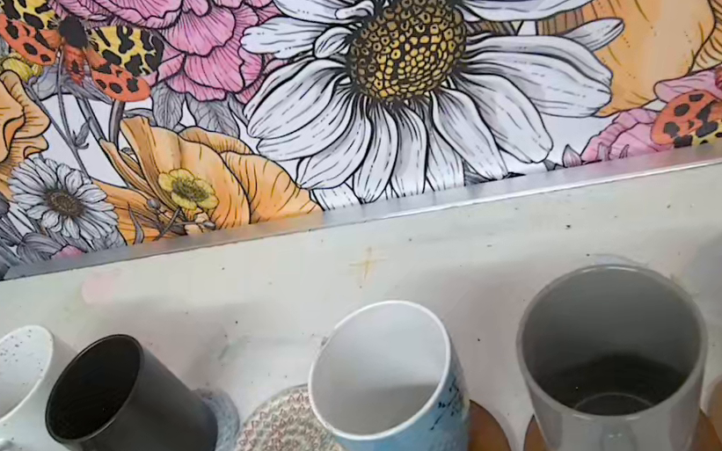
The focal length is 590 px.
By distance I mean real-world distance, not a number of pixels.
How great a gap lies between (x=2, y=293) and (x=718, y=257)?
77.4 cm

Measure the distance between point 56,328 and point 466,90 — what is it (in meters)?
0.494

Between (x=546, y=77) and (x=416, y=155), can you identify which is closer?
(x=546, y=77)

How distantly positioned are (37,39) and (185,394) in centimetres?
33.6

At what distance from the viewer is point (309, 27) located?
1.636 ft

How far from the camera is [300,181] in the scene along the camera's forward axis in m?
0.621

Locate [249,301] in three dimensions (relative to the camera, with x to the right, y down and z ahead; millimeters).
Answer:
(-107, 71, 562)

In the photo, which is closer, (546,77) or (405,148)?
(546,77)

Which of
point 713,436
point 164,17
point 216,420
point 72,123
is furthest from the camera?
point 72,123

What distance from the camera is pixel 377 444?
0.940 feet

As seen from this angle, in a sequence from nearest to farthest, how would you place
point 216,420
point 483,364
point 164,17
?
point 483,364
point 216,420
point 164,17

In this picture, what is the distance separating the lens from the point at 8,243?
78.6 cm

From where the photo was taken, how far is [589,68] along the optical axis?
481 millimetres

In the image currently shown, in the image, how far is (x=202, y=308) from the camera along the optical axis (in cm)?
58.0

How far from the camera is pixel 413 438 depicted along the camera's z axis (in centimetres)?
29.0

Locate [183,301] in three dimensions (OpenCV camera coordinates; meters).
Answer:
(-0.181, 0.076, 0.599)

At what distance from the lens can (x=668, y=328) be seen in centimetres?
28.4

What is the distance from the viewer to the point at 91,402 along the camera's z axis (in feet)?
1.427

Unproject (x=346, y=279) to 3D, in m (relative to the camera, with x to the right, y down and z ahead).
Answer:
(-0.013, 0.049, 0.534)

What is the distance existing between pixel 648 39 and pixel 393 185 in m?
0.251

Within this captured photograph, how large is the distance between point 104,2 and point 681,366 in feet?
1.636

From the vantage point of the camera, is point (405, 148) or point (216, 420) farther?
point (405, 148)

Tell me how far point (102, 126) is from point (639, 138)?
0.511 metres
